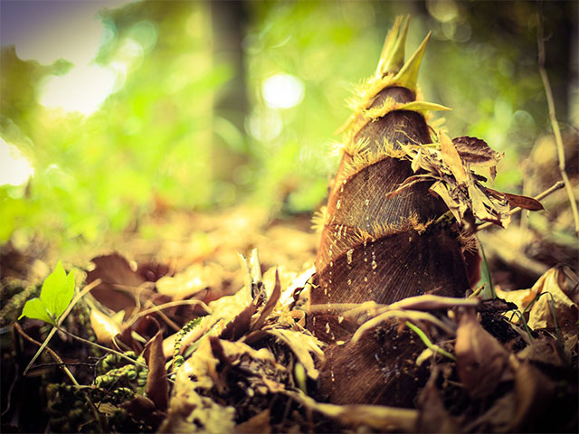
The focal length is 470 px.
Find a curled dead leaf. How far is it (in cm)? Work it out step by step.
Position in the image: (156, 372)
Endpoints: (155, 334), (161, 410)
Span in pixels = sqrt((161 - 155)^2 + (410 - 334)^2) = 76 px
Physical span: about 3.7 cm
Distance from the camera = focal length * physical span / span in pixels = 470 * 3.7 / 76 = 22.9 cm
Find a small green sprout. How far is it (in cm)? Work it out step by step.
Position in the image: (52, 297)
Endpoints: (35, 318), (71, 271)
Span in pixels = sqrt((71 - 35)^2 + (318 - 271)^2) = 59 px
Physical span: about 3.3 cm
Distance from the camera = focal length * physical span / span in pixels = 470 * 3.3 / 59 = 26.3 cm
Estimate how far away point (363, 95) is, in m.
0.263
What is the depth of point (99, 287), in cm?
35.0
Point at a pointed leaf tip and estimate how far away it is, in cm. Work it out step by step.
Position in the image: (412, 68)
Endpoints: (403, 86), (430, 32)
Span in pixels = sqrt((430 - 403)^2 + (86 - 32)^2) = 60 px
Physical span: about 3.3 cm
Distance from the camera = focal length * physical span / span in pixels = 470 * 3.3 / 60 = 25.9 cm
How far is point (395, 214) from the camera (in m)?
0.234
